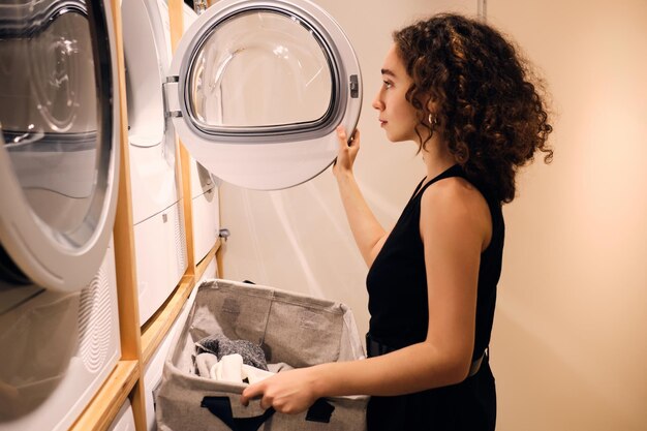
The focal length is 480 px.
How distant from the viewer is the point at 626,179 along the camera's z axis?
87.2 inches

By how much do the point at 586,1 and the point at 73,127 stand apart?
2265 millimetres

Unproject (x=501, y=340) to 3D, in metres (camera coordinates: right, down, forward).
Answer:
(0.86, 0.60, 2.30)

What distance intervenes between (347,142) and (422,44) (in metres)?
0.42

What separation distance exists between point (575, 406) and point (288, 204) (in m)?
1.70

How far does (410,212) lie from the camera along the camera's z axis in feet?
3.13

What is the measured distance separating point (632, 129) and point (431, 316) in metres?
1.91

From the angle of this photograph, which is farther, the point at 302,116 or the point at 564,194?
the point at 564,194

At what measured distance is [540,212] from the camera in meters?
2.24

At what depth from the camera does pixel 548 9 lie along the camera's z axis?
84.0 inches

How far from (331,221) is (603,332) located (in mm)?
1411

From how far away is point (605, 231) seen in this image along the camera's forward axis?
88.5 inches

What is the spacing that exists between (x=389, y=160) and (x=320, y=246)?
0.51 meters

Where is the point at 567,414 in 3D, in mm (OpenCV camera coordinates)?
(1195, 975, 2346)

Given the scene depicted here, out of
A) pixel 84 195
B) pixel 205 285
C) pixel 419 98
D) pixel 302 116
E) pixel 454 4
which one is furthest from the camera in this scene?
pixel 454 4

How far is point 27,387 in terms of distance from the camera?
1.91ft

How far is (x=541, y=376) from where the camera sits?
7.63 ft

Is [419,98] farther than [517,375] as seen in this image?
No

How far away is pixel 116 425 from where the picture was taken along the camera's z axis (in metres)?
0.87

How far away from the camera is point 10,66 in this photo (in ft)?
1.65

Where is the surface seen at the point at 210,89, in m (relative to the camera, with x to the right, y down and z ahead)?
(-0.36, -0.40, 1.52)

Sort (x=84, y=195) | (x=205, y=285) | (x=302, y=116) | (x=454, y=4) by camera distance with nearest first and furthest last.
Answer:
1. (x=84, y=195)
2. (x=205, y=285)
3. (x=302, y=116)
4. (x=454, y=4)

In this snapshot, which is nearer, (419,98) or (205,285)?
(419,98)
